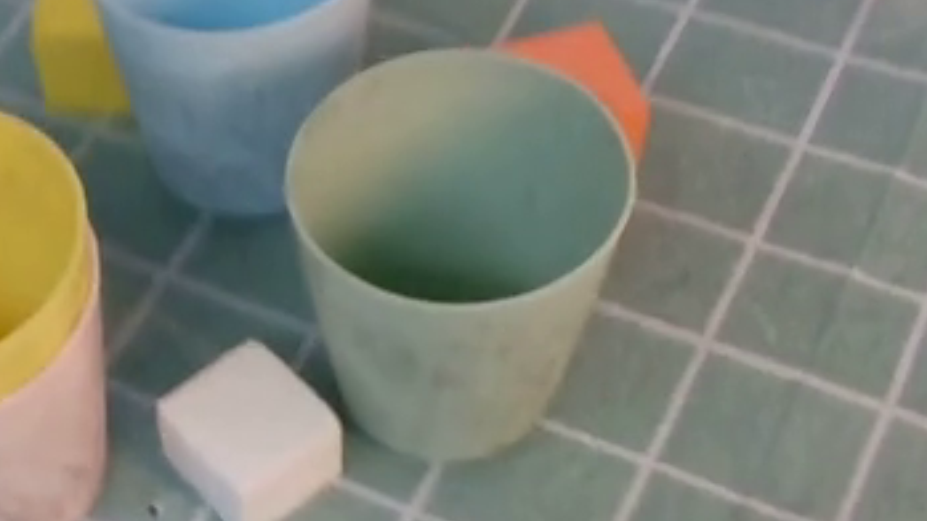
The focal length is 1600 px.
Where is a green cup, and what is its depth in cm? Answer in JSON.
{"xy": [460, 182], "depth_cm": 42.1}
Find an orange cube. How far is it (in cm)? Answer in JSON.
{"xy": [585, 51], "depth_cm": 46.1}
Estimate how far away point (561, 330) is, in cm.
37.7
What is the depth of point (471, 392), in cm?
38.5
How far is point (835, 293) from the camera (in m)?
0.457
